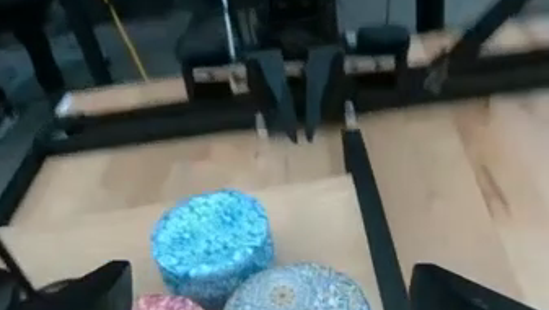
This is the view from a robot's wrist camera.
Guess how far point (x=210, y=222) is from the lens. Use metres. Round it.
0.27 m
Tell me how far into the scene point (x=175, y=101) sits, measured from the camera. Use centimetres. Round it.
75 cm
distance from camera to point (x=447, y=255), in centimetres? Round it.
48 cm
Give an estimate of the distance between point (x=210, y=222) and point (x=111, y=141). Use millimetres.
479 mm
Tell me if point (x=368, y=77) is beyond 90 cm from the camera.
No
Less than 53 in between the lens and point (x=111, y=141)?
Yes
